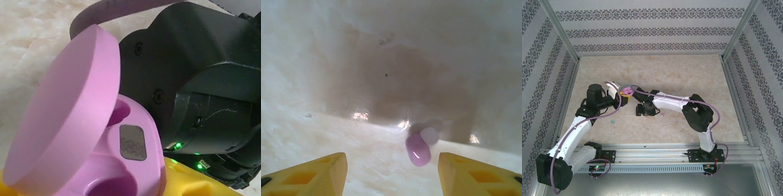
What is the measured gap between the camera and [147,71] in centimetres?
11.1

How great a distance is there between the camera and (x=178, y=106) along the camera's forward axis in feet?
0.32

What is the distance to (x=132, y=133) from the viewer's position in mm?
86

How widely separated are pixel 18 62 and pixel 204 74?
35.2 cm

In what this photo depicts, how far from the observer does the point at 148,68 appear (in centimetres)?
11.1

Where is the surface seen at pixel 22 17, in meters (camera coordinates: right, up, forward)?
(-0.199, 0.149, 0.439)

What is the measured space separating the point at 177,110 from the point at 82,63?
0.05m

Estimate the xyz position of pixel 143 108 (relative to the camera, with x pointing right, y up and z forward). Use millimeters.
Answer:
(5, -4, 103)

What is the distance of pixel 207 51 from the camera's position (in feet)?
0.30

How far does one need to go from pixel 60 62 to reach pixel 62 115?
3.4cm

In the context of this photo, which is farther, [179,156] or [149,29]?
[179,156]

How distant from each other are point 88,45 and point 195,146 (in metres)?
0.07

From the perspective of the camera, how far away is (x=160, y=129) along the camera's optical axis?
103mm

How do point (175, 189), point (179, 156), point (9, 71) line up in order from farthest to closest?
point (9, 71) → point (179, 156) → point (175, 189)

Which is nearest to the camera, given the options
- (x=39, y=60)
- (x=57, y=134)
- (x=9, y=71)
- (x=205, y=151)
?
(x=57, y=134)

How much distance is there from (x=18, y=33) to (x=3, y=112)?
6.42 inches

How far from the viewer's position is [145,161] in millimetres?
78

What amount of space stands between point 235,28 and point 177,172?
0.240 ft

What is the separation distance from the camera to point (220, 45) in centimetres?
9.5

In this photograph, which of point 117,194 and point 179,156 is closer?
point 117,194

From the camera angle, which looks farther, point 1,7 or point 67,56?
point 1,7

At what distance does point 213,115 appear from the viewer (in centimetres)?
11.2

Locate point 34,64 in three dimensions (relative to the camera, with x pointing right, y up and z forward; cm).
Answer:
(-15.2, 5.3, 38.4)
